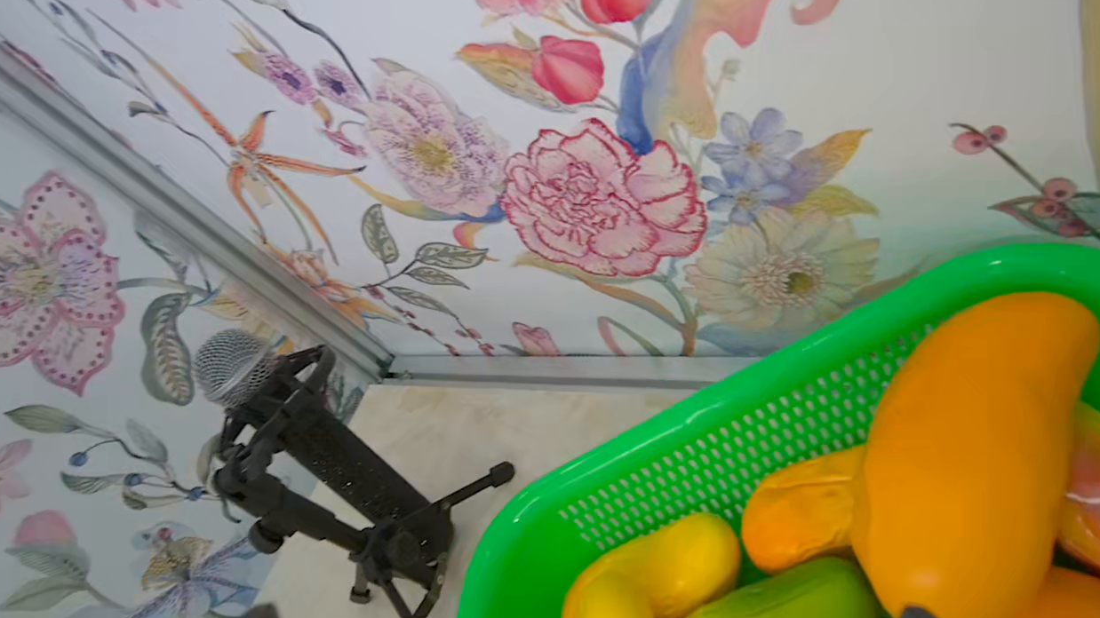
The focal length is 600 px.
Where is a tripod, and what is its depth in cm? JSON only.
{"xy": [401, 543], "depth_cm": 41.5}
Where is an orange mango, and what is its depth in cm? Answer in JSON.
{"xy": [969, 444], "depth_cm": 23.8}
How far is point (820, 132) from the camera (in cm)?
29.5
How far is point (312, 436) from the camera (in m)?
0.416
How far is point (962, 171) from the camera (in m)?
0.289
